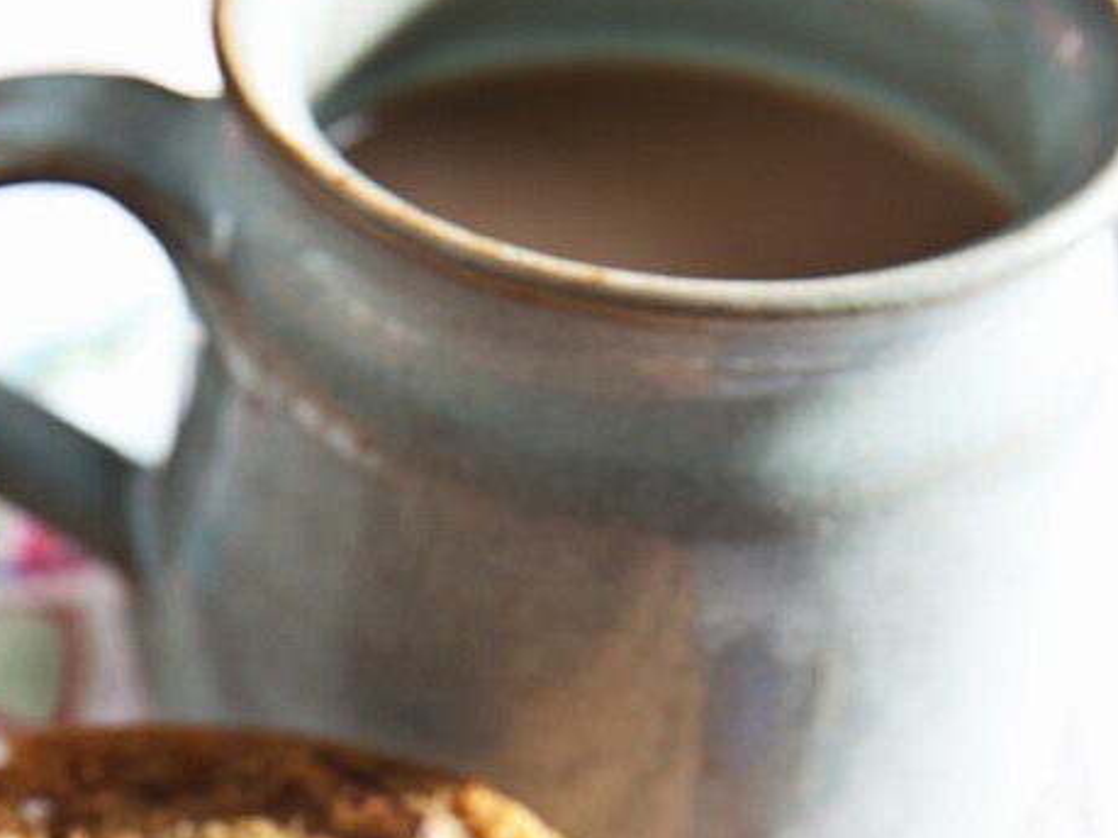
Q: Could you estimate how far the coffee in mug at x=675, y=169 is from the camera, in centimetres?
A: 41.3
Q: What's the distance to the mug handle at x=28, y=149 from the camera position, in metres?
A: 0.399
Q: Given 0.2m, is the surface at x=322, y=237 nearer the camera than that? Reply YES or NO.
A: NO
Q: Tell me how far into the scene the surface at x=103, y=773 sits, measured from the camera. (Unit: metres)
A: 0.401
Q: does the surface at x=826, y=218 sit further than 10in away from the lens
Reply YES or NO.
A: YES
